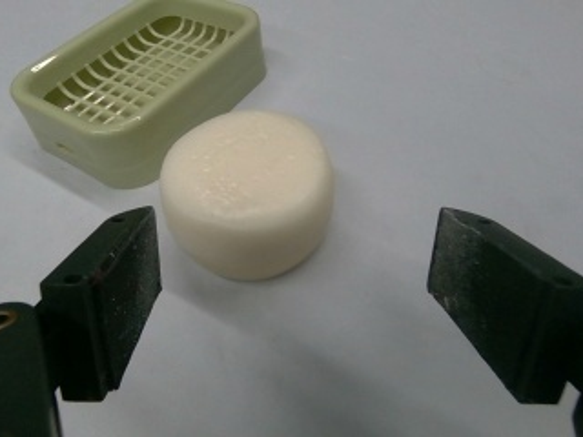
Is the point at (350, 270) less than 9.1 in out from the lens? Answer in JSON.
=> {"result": true}
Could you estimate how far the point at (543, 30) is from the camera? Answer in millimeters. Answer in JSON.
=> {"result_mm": 254}
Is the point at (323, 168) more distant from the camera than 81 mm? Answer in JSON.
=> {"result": true}
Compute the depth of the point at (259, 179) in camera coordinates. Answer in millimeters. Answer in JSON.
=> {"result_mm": 139}
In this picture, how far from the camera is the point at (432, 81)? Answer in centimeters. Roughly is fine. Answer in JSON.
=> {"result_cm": 23}
